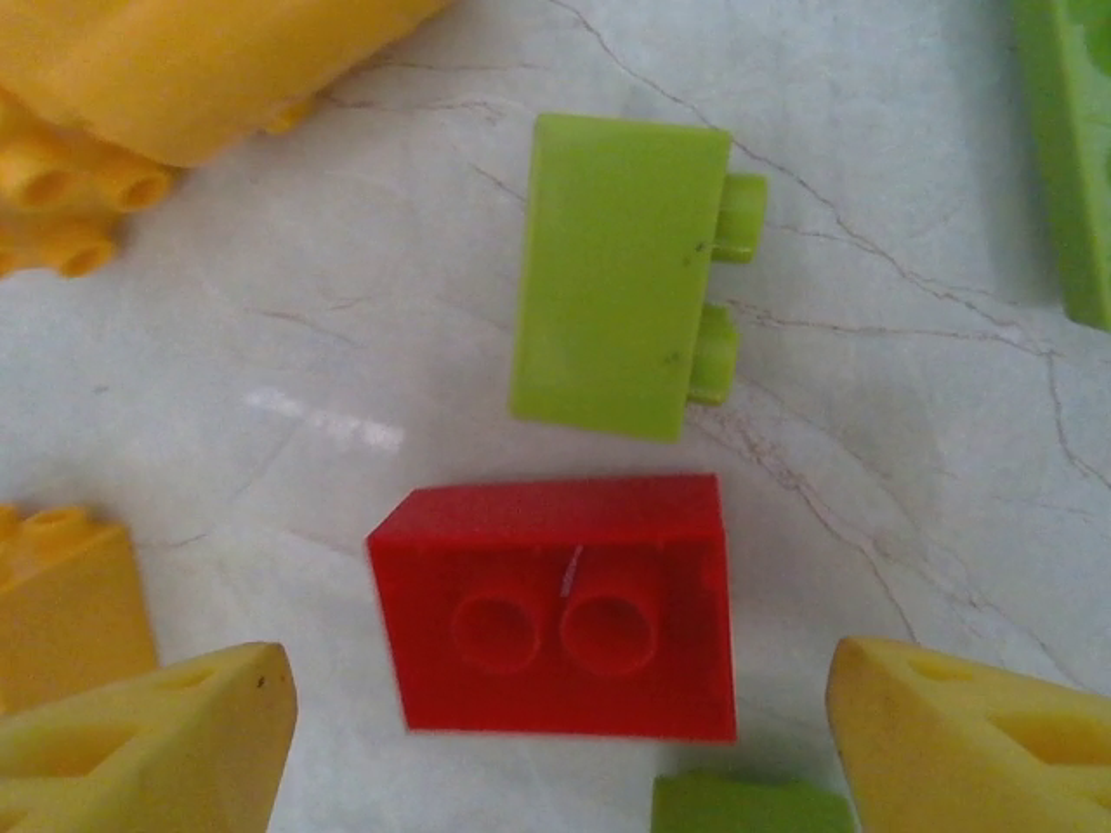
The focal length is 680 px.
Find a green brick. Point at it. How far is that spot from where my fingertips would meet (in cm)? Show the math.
Where the fingertips would meet: at (558, 676), depth ≈ 9.3 cm
Green brick: at (637, 203), depth ≈ 6.6 cm
Ahead = object depth − fingertip depth = 6.6 − 9.3 = -2.7 cm
Right of the fingertips ≈ 0.7 cm
Down from the fingertips ≈ -5.6 cm
Straight-line distance = √(ahead² + right² + down²) = √((-2.7)² + 0.7² + (-5.6)²) = 6.3 cm
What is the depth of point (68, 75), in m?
0.074
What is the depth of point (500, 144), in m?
0.097
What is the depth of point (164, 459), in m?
0.124
